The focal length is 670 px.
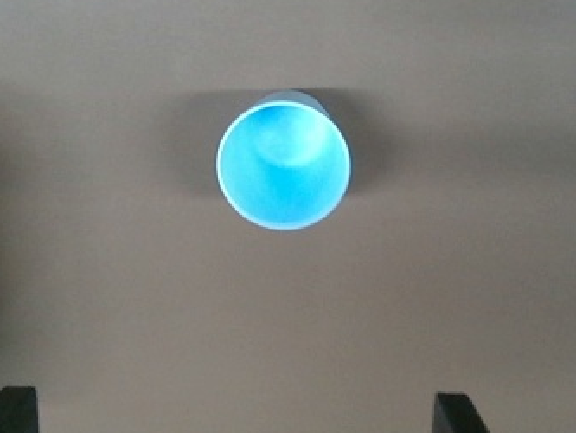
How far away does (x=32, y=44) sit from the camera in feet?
1.464

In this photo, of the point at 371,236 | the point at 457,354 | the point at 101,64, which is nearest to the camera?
the point at 101,64

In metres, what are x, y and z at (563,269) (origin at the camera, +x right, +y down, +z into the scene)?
(0.201, 0.038, 0.494)

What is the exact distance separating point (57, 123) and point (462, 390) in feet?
1.207

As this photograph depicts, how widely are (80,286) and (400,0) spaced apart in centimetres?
31.5

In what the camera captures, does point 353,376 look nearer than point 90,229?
No

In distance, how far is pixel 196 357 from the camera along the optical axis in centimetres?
53.6

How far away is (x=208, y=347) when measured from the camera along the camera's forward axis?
1.746 ft

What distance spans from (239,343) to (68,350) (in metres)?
0.138

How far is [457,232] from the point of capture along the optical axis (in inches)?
19.16

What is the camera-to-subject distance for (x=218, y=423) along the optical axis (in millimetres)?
559

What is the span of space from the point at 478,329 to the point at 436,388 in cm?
6.1

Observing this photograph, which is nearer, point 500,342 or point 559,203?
point 559,203

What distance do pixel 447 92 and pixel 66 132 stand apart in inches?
10.46

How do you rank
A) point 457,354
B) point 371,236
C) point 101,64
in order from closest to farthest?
point 101,64, point 371,236, point 457,354

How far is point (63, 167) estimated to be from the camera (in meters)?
0.479

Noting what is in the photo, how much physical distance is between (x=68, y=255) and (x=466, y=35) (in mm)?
327

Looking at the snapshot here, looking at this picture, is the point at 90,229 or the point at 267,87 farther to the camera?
the point at 90,229

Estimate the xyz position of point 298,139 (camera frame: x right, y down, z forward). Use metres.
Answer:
(0.007, -0.053, 0.461)

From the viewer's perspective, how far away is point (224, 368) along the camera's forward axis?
0.539m

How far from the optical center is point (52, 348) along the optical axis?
539mm

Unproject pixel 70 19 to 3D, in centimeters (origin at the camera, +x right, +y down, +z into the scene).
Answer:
(-14.6, -13.2, 43.9)

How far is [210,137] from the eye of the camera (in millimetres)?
468
